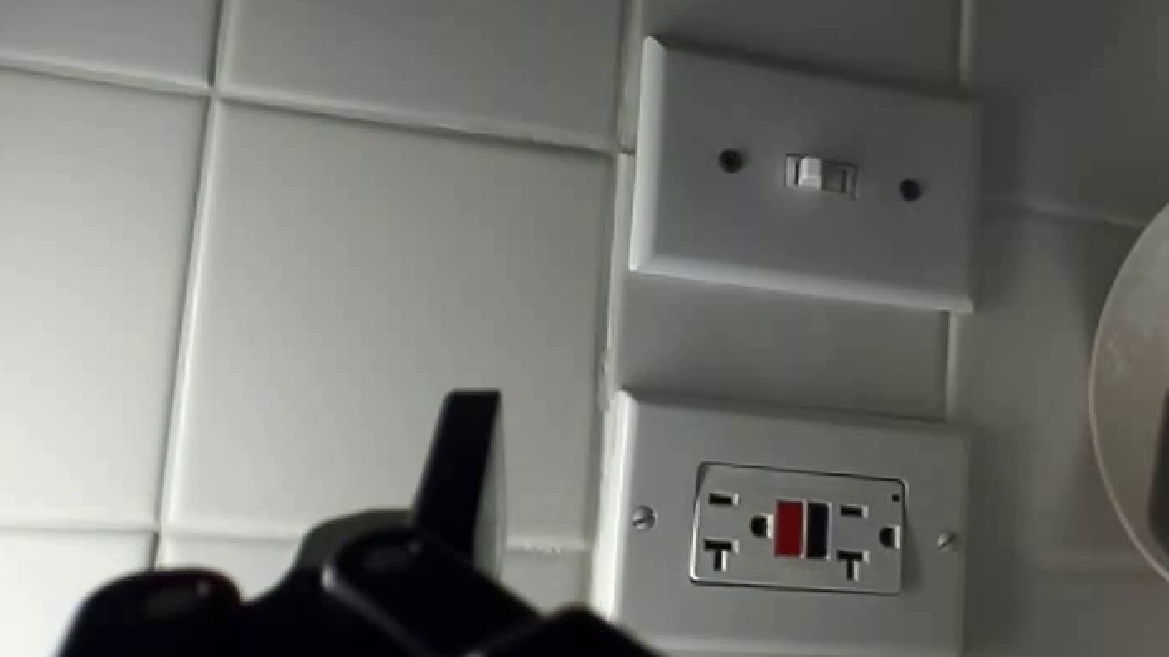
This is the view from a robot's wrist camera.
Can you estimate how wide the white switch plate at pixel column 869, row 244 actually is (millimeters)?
~66mm.
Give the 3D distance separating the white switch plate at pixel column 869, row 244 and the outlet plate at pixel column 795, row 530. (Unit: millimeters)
~88mm.
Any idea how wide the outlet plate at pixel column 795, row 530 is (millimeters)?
~33mm.
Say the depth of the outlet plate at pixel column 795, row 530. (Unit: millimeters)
~349mm.
